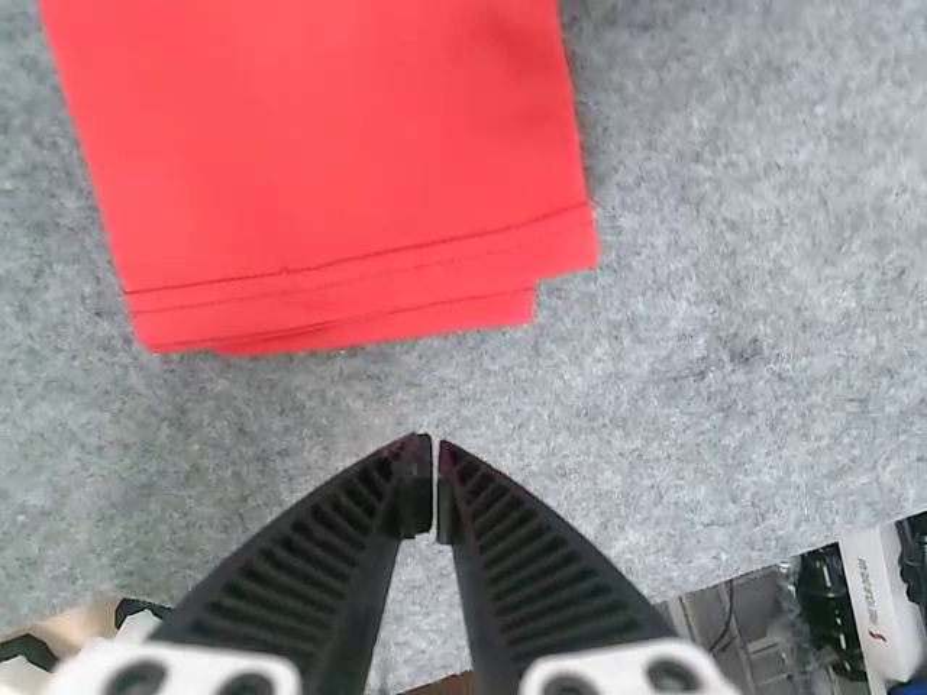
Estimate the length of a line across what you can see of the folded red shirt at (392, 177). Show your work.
Physical size ≈ 14.8 cm
Edges: (93, 177), (584, 177)
Apparent size = 584 − 93 = 491 px
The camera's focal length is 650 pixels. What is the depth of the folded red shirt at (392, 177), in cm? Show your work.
Distance from the camera = focal length × physical size ÷ apparent size = 650 × 14.8 ÷ 491 = 19.6 cm
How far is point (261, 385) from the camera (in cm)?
24.4
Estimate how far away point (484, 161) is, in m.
0.20
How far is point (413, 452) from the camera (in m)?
0.13
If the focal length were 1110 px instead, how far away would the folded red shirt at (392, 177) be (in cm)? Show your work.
Distance from the camera = focal length × physical size ÷ apparent size = 1110 × 14.8 ÷ 491 = 33.5 cm
